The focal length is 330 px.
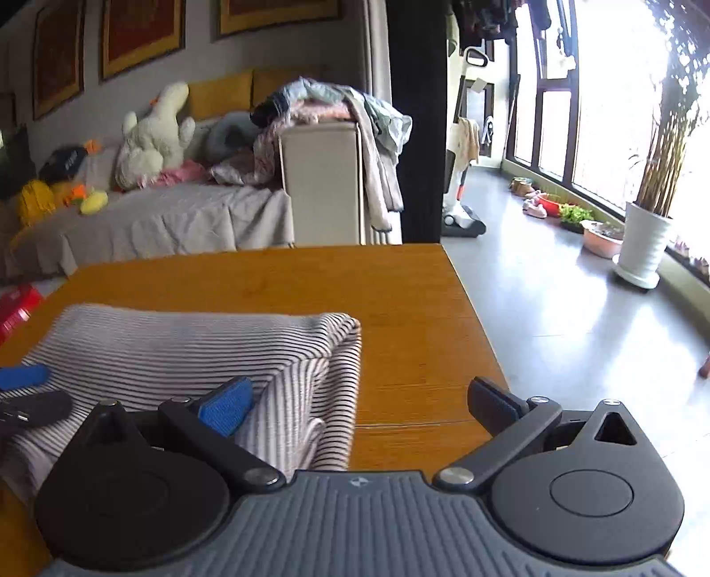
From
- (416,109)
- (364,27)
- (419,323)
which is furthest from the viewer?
(416,109)

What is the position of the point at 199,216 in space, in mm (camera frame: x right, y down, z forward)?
(-535, -284, 989)

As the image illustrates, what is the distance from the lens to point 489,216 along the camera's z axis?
2.121m

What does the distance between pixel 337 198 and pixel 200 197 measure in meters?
0.493

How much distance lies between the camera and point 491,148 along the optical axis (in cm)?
358.3

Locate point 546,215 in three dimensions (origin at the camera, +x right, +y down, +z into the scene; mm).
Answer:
(1433, -659, 2178)

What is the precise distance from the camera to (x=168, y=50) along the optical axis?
1272 mm

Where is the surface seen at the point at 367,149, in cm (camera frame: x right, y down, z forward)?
(2.4, -47.1, 94.8)

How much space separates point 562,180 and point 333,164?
257.8 centimetres

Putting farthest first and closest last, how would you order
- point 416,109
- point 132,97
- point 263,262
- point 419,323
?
point 132,97
point 416,109
point 263,262
point 419,323

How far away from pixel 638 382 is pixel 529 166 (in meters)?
2.988

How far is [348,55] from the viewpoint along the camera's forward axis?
4.522 ft

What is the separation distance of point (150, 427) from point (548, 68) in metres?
3.680

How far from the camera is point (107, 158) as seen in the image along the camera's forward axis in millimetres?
1430

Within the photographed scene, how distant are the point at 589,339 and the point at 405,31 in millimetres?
1449

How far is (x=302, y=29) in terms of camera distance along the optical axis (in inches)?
50.81

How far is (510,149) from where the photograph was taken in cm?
353.9

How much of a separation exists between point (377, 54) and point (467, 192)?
181.5cm

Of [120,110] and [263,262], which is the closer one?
[263,262]

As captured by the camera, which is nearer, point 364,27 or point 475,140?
point 364,27

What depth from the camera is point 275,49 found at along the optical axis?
135.1cm

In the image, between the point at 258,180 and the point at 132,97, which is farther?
the point at 132,97

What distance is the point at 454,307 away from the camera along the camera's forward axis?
28.6 centimetres
